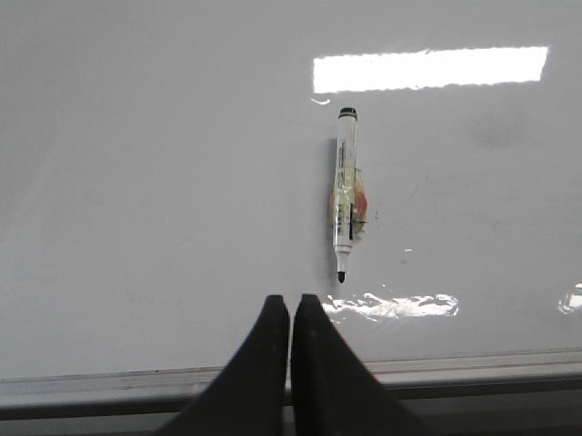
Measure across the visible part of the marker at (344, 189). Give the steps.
Physical size ≈ 13.6 cm
Edges: (342, 282), (346, 107)
Size in pixels = √((346 − 342)² + (282 − 107)²) = 175 px
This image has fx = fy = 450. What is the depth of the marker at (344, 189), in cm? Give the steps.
Depth = focal length × physical size / size in pixels = 450 × 13.6 / 175 = 35.0 cm
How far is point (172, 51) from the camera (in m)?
0.399
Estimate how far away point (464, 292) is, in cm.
34.1
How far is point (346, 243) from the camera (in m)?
0.329
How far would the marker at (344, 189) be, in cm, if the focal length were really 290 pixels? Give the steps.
Depth = focal length × physical size / size in pixels = 290 × 13.6 / 175 = 22.5 cm
